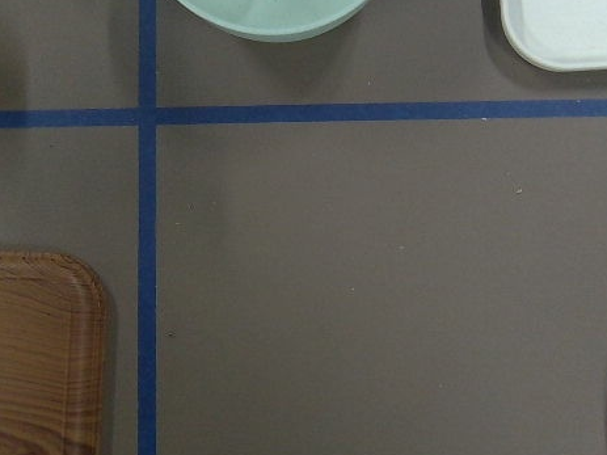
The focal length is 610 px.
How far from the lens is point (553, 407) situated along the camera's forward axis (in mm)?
331

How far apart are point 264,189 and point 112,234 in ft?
0.294

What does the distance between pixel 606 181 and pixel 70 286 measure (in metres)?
0.304

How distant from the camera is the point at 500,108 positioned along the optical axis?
342 mm

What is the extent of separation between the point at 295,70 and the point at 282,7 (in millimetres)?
35

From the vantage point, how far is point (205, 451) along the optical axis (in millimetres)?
342

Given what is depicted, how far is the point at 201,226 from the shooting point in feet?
1.142

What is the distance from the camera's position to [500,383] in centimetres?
33.4

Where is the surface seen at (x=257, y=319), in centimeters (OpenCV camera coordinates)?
(-2.6, 5.2, 34.4)

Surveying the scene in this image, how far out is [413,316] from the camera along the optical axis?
0.339 metres

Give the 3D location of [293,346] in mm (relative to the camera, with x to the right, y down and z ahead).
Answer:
(-6, 67, 342)

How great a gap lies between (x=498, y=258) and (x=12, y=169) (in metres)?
0.281

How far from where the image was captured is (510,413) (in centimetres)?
33.3

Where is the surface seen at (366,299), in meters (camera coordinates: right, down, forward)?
(0.035, 0.041, 0.341)

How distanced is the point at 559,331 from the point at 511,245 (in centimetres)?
5.4

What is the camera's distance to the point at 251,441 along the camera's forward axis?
341 mm

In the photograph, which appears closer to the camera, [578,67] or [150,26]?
[578,67]

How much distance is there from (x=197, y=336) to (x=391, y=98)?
0.174 metres

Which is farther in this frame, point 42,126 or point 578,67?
point 42,126

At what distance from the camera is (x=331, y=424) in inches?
13.33
